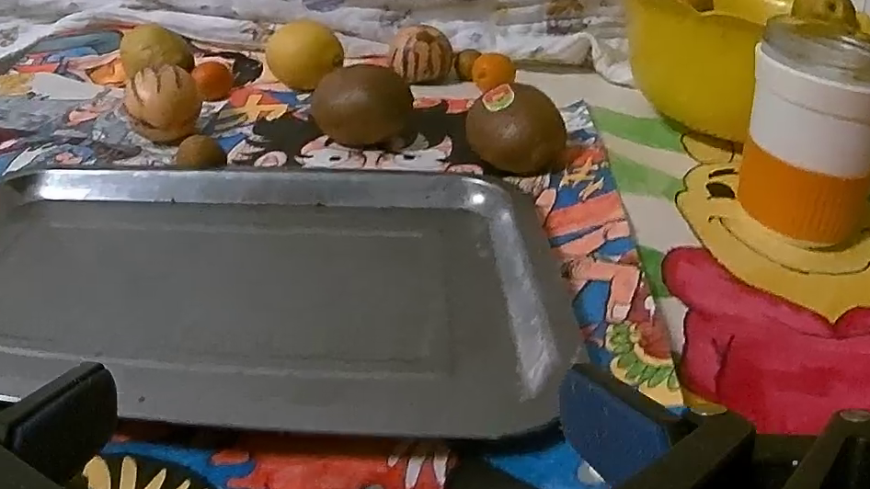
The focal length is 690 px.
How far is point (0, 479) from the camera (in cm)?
6.8
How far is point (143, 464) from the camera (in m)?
0.205
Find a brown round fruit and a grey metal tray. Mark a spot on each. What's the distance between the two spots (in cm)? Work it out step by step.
Brown round fruit: pixel (363, 103), depth ≈ 41.7 cm
Grey metal tray: pixel (296, 301), depth ≈ 28.7 cm
Difference in the image plane ≈ 10.7 cm
Depth difference = 41.7 - 28.7 = 13.0 cm
Straight-line distance = √(difference in the image plane² + depth difference²) = √(10.7² + 13.0²) = 16.8 cm
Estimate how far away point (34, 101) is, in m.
0.522
